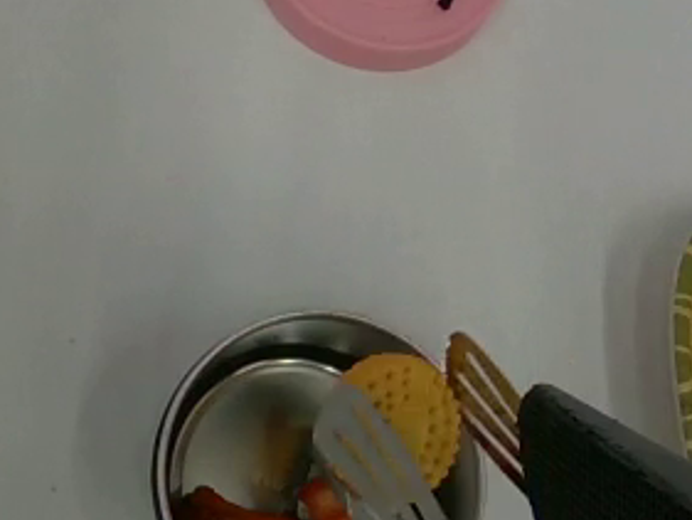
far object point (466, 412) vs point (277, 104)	point (277, 104)
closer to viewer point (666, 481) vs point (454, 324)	point (666, 481)
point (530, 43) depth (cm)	48.4
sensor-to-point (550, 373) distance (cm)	43.8
